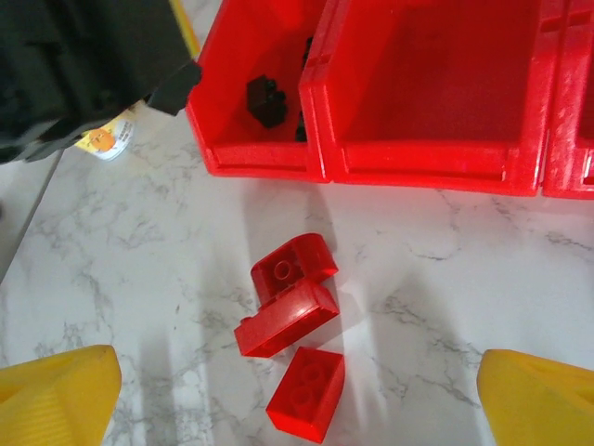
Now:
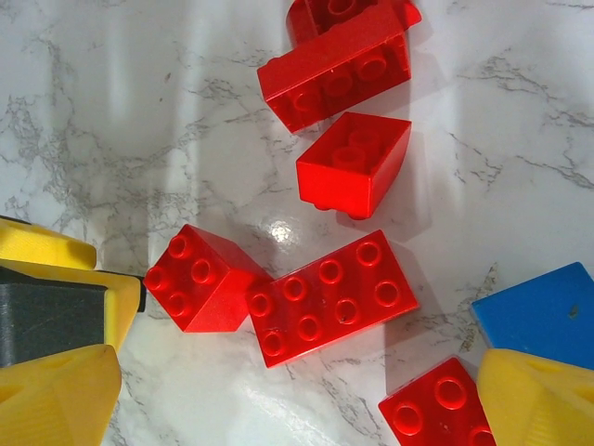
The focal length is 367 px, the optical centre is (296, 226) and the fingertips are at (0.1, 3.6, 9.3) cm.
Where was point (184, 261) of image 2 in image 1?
out of view
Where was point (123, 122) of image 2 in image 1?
[150, 346]
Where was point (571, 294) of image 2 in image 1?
out of view
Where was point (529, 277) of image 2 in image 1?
out of view
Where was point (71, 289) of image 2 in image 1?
out of view
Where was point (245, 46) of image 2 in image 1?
[228, 285]
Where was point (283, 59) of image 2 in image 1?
[251, 321]
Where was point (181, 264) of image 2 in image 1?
out of view
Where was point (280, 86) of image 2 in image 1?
[251, 344]
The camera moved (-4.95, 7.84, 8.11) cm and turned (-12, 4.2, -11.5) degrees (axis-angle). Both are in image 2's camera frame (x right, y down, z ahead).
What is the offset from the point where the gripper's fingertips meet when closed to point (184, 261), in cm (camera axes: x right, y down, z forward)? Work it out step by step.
In image 1: out of view, so can't triangulate
Depth by eye ≈ 14.5 cm
Right of the camera = (x - centre x) * depth / focal length = (184 - 296) * 14.5 / 367 = -4.4 cm
Down from the camera = (y - centre y) * depth / focal length = (261 - 226) * 14.5 / 367 = 1.4 cm
Offset = (right, down, depth) - fingertips = (-4.4, 1.4, 14.5) - (0.1, 3.6, 9.3) = (-4.5, -2.2, 5.2) cm
If I closed now, would that point be between the fingertips? no
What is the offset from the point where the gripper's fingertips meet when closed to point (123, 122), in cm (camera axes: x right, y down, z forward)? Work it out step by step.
In image 1: (150, 346)
Lens distortion: small
Corrected for the turn = (150, 346) rotated by (12, -4.2, 11.5) degrees = (110, 235)
Parallax in y = 235 - 122 = 113 px
Pixels from centre = 235 - 226 = 9 px
Depth = (focal length * move down - pixels from centre * move ahead) / parallax = (367 * 7.84 - 9 * 8.11) / 113 = (2877.28 - 72.99) / 113 = 2804.29 / 113 = 24.8 cm
Right of the camera ≈ -11.9 cm
Down from the camera ≈ -7.1 cm
Offset = (right, down, depth) - fingertips = (-11.9, -7.1, 24.8) - (0.1, 3.6, 9.3) = (-12.0, -10.7, 15.5) cm
If I closed now, would that point be between the fingertips? no
